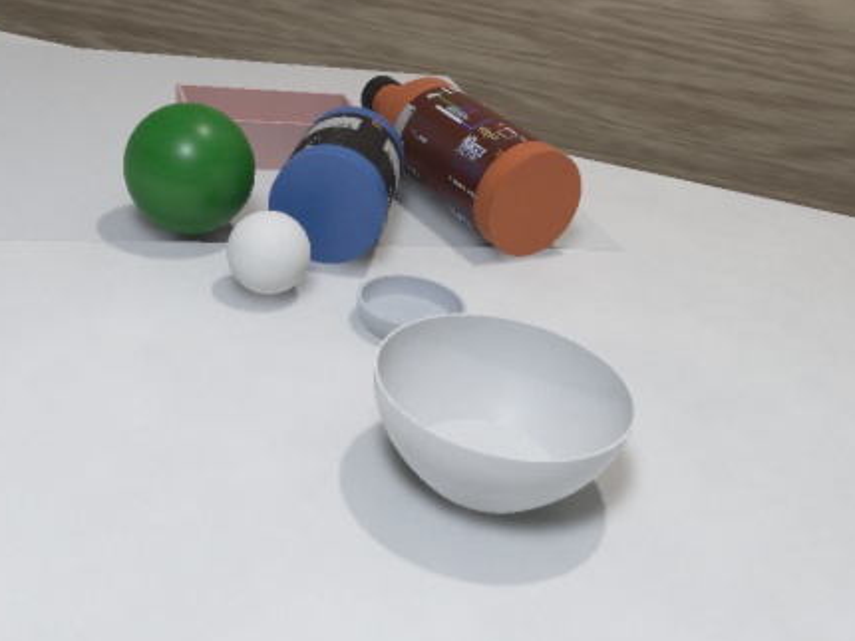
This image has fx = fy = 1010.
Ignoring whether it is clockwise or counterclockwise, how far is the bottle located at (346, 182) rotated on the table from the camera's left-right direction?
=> 84°
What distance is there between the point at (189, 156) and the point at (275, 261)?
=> 0.07 meters
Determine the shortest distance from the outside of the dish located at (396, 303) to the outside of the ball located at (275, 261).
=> 0.03 meters
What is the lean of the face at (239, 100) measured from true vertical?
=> 1°
